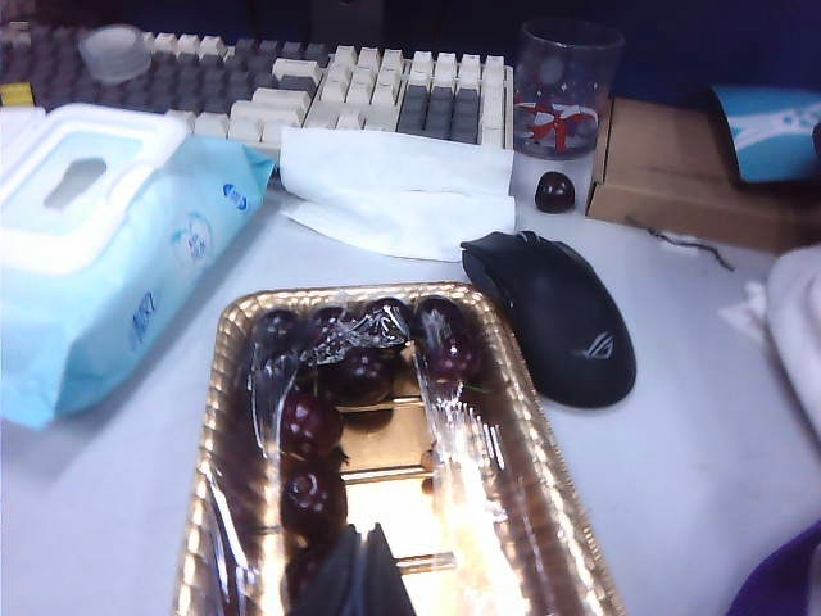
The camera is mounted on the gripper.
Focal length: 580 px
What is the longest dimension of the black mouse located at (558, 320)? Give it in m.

0.110 m

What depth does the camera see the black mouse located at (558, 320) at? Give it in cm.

28.3 cm

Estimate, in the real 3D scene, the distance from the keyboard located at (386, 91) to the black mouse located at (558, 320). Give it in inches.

9.8 in

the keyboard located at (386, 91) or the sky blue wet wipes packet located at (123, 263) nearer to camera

The sky blue wet wipes packet

